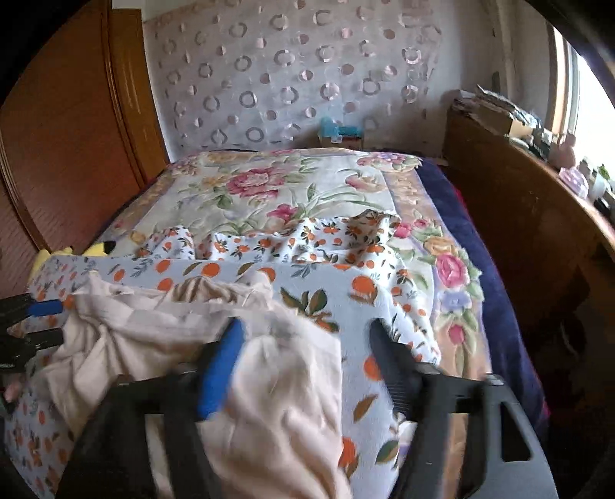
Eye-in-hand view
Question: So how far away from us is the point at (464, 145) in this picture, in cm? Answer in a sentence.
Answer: The point at (464, 145) lies at roughly 119.3 cm from the camera.

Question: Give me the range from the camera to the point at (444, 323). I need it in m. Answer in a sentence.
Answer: In camera coordinates, the point at (444, 323) has a depth of 0.453 m.

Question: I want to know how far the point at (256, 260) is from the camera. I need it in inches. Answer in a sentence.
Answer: The point at (256, 260) lies at roughly 22.9 in from the camera.

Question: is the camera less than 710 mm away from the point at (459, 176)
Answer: No.

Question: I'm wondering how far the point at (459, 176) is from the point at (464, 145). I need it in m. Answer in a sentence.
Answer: The Euclidean distance from the point at (464, 145) to the point at (459, 176) measures 0.231 m.

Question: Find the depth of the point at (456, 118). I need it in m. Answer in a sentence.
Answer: The point at (456, 118) sits 1.232 m from the camera.

